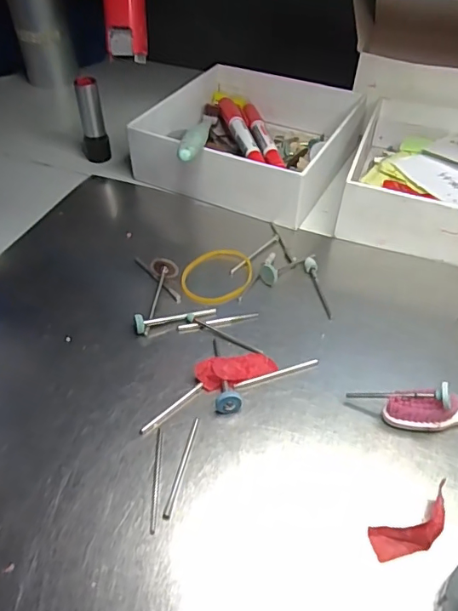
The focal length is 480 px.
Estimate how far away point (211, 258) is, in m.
0.280
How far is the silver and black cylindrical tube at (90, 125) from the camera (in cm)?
36.0
